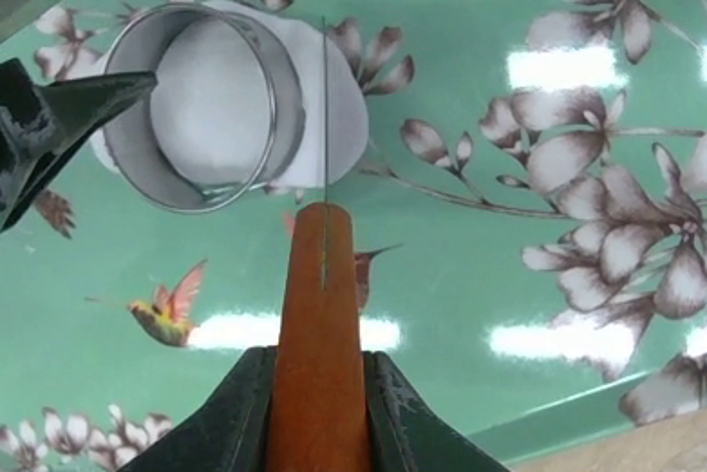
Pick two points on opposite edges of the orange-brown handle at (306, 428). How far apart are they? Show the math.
Real size ≈ 1.3 cm
Opposite edges: (268, 429), (365, 427)
Size in pixels = √((365 − 268)² + (429 − 427)²) = 97 px
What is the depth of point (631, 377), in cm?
30.2
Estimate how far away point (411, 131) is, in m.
0.316
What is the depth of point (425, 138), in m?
0.314
